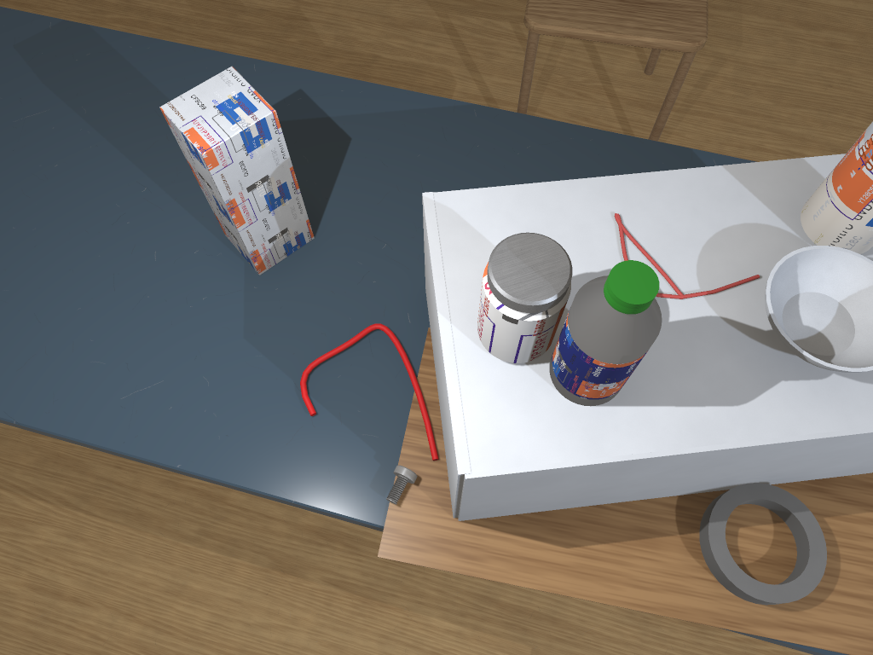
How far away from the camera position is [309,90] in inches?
35.22

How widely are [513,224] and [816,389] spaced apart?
0.891ft

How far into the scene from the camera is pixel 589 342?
42.8 centimetres

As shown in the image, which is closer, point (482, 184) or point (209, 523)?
point (482, 184)

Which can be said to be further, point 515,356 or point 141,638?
point 141,638

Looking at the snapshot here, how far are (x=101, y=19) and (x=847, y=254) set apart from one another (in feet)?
8.155

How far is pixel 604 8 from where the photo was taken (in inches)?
64.81

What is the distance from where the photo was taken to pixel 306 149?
2.795 ft

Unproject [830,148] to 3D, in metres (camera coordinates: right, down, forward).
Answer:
(1.192, -0.540, 2.040)

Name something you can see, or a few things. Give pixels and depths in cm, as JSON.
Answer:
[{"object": "jar", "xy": [523, 297], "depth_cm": 44.0}, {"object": "box", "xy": [241, 166], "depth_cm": 62.7}]

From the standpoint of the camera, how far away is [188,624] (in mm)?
1477

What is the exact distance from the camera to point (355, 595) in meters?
1.502

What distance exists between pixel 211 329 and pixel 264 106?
0.261m

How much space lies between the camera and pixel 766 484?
64.3 cm

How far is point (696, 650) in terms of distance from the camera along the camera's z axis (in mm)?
1453

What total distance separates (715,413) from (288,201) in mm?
463

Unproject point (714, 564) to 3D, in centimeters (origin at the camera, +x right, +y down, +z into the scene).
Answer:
(25.5, 21.7, 61.8)
